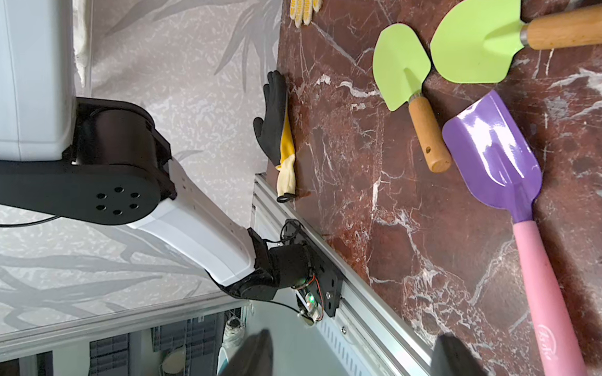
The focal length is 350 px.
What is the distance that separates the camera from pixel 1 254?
73.4cm

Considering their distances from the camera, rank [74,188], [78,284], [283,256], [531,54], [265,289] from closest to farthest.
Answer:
[531,54] → [74,188] → [265,289] → [283,256] → [78,284]

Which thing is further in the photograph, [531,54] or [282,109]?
[282,109]

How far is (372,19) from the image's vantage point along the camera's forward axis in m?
0.434

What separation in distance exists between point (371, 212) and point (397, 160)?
82mm

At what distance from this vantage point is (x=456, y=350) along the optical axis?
0.275 feet

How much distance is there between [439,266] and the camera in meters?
0.357

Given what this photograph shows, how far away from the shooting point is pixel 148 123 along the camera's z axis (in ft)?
1.191

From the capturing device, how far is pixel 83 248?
0.783 metres

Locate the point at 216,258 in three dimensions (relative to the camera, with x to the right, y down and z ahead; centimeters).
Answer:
(-10.2, 7.9, 47.0)

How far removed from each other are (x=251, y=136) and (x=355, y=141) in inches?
16.10

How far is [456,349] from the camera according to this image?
0.275 ft

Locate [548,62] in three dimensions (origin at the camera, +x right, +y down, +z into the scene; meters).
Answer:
(0.191, -0.090, 0.240)

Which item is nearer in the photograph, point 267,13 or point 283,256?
point 283,256

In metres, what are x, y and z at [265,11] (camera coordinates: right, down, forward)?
(-0.075, -0.365, 0.761)

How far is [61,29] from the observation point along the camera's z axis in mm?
229

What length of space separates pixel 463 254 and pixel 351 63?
287 millimetres

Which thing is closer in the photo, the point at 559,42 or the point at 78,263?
the point at 559,42

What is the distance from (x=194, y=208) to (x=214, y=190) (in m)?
0.453

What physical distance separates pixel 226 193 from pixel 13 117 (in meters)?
0.611

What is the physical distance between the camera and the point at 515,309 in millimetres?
282

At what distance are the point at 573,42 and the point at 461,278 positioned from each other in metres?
0.215

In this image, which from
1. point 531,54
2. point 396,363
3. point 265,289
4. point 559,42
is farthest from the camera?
point 265,289
